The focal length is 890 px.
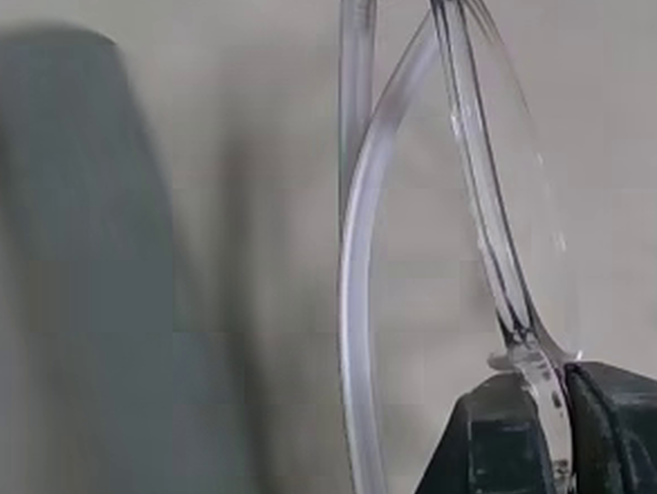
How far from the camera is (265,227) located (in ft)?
0.571

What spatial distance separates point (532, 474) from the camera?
0.073 meters

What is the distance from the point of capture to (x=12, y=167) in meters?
0.180

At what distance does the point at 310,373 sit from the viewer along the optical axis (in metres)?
0.163

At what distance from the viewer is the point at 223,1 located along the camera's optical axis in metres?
0.191

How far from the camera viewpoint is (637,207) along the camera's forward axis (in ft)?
0.540

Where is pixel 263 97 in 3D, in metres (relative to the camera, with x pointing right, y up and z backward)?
(-0.012, 0.030, -0.183)

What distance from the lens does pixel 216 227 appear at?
0.571 ft

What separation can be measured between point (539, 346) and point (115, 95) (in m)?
0.107

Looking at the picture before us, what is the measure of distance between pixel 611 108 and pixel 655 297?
4.0 centimetres

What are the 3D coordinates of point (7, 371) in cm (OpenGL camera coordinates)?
(-5.7, -2.3, -16.8)

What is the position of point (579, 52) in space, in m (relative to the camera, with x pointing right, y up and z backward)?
(0.051, 0.039, -0.177)

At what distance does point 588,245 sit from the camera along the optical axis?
163 mm

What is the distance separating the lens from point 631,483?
70 millimetres

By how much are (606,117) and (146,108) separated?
9.1 cm
